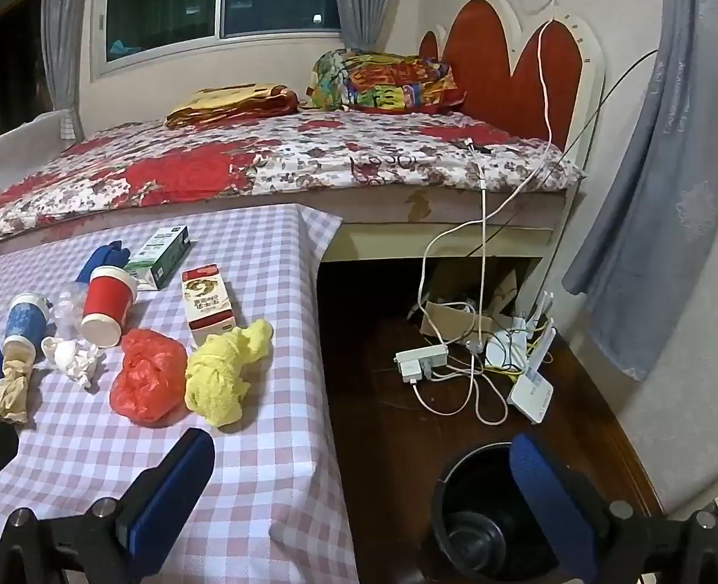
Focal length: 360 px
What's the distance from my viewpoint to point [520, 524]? about 20.0 in
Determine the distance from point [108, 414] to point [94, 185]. about 24.2 in
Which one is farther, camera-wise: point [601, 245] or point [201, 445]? point [601, 245]
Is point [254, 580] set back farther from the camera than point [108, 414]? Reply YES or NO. NO
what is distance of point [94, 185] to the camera about 24.1 in
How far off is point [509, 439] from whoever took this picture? about 29.1 in
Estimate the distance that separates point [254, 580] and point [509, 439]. about 29.5 in
